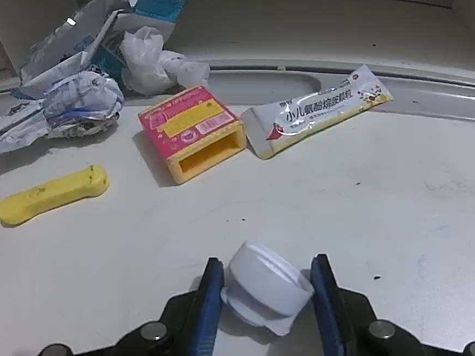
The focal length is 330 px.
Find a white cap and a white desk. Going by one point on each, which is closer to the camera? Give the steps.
White cap: at (266, 288), depth: about 9.7 cm
White desk: at (457, 211), depth: about 13.8 cm
Depths: 9.7 < 13.8
Closer to the camera: white cap
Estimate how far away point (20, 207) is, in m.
0.151
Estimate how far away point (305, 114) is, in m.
0.171
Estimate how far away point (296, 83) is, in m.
0.209
